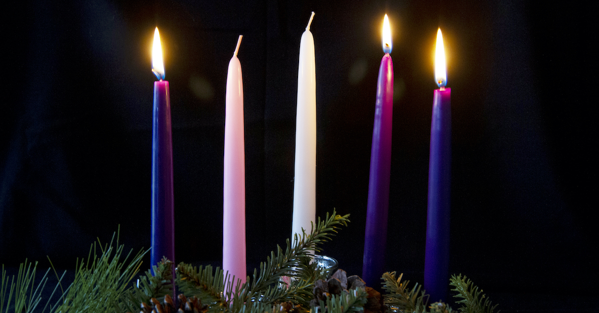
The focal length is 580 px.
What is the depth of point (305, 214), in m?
0.592
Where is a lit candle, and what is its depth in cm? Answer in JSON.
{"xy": [378, 170], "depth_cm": 53.6}
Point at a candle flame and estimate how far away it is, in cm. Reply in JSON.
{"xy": [440, 62], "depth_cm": 56.7}
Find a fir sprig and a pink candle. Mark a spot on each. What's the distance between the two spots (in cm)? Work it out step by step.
Fir sprig: at (290, 259), depth ≈ 50.8 cm
Pink candle: at (233, 173), depth ≈ 57.0 cm
Gap in the image plane ≈ 9.1 cm
Depth gap = 57.0 - 50.8 = 6.2 cm
Total distance = √(gap in the image plane² + depth gap²) = √(9.1² + 6.2²) = 11.0 cm
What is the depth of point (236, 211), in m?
0.573
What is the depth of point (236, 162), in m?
0.571
